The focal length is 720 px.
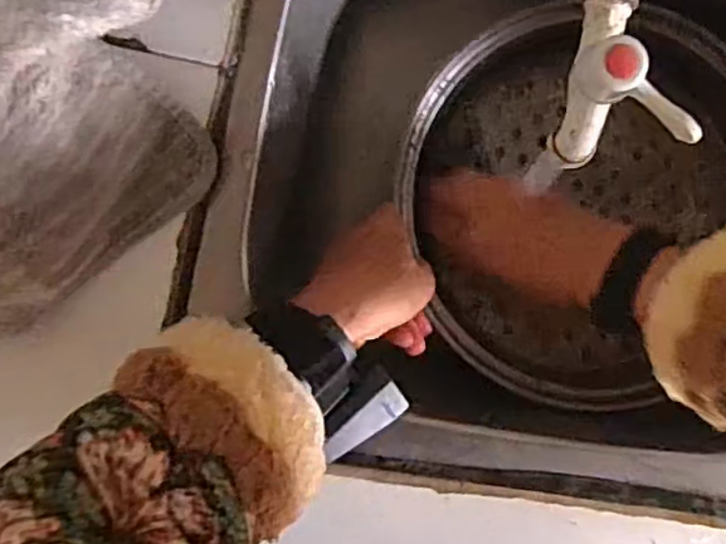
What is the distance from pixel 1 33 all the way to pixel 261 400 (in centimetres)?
17.2

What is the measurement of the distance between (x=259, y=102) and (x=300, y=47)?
5.3cm

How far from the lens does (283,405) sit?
0.319m

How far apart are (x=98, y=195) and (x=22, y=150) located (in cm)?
4.8

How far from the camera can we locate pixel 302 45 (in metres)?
0.436

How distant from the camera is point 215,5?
40.6 cm

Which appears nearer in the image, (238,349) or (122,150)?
(238,349)

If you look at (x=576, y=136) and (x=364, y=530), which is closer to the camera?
(x=576, y=136)

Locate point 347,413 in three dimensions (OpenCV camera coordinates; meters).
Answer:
(-0.005, 0.072, 0.387)

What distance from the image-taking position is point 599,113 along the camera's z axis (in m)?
0.317

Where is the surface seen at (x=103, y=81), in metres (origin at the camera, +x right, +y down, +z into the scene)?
(-0.119, -0.092, 0.367)

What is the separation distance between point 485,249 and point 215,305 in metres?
0.164

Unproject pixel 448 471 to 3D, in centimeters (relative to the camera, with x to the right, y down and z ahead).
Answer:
(5.0, 11.1, 41.2)

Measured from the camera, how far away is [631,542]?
40.7 cm

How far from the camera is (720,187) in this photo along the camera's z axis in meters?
0.506

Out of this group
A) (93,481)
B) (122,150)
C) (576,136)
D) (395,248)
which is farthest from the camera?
(395,248)

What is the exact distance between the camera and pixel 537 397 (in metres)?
0.462

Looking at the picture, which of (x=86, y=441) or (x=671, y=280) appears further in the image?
(x=671, y=280)

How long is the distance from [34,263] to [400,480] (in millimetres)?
212

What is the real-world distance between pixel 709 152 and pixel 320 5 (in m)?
0.303

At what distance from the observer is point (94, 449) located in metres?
0.298

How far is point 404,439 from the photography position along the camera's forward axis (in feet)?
1.368

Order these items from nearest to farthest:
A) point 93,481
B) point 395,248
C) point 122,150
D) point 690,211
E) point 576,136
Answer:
point 93,481 < point 576,136 < point 122,150 < point 395,248 < point 690,211
